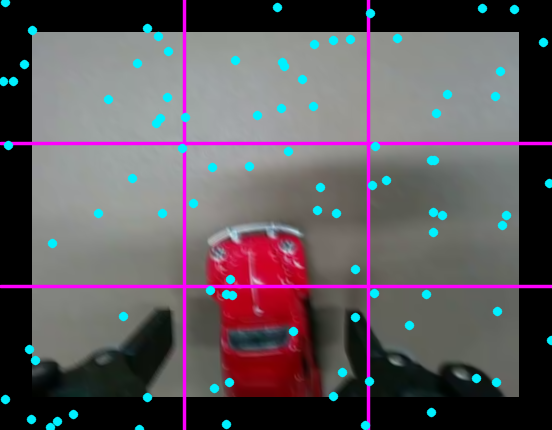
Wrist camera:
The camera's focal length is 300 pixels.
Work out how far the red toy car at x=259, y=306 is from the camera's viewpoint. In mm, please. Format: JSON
{"value_mm": 122}
